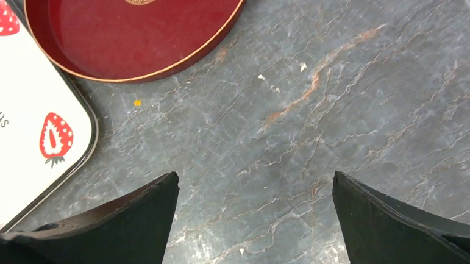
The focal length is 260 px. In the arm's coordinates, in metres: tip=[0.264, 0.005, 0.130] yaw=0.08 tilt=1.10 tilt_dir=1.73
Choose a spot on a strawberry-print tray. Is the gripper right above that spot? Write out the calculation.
Strawberry-print tray: pixel (47, 117)
Going straight down, the gripper lands at: (275, 189)
Offset right in the image: about -0.281 m
Offset up in the image: about 0.089 m
Image right, in the arm's axes = (cos(yaw), sin(yaw)) = (cos(0.08), sin(0.08)) = (0.997, 0.080)
Image up, in the arm's axes = (-sin(yaw), cos(yaw)) = (-0.080, 0.997)
Move = offset right * image right + offset up * image up = -0.281 * (0.997, 0.080) + 0.089 * (-0.080, 0.997) = (-0.287, 0.066) m
Target = tip + move = (0.264, 0.005) + (-0.287, 0.066) = (-0.023, 0.071) m
Length of the move = sqrt((-0.287)^2 + 0.066^2) = 0.294 m
Lined up (within 0.02 m)? 0.294 >= 0.02, so no
